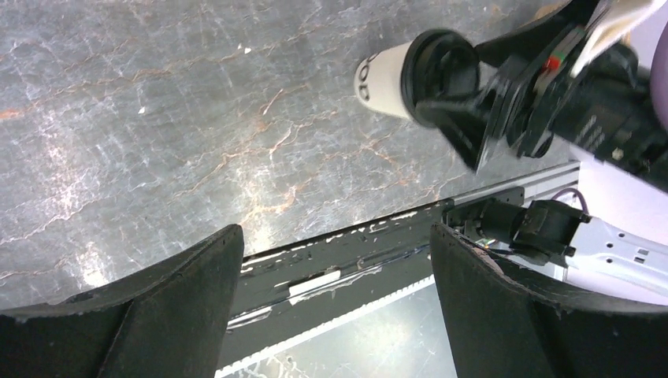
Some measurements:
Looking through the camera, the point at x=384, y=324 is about 49.7 cm away.
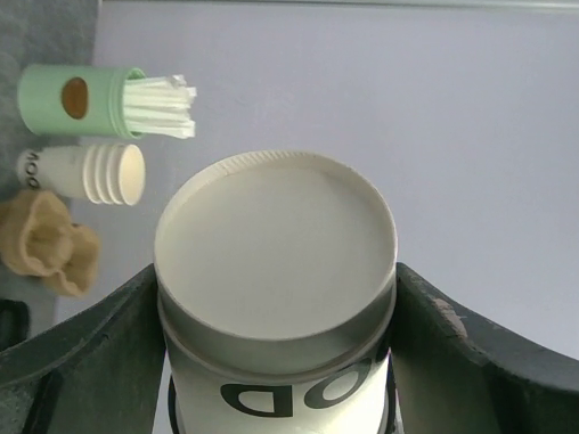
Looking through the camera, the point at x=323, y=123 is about 89.6 cm away.
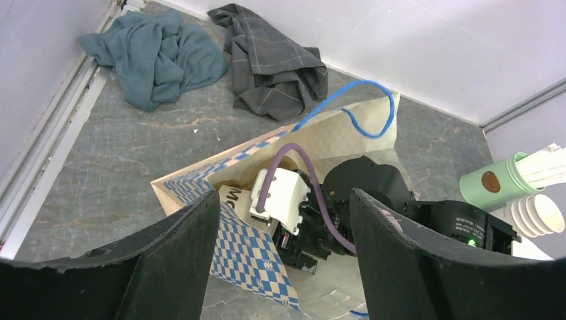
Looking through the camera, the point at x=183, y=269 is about 9.7 cm away.
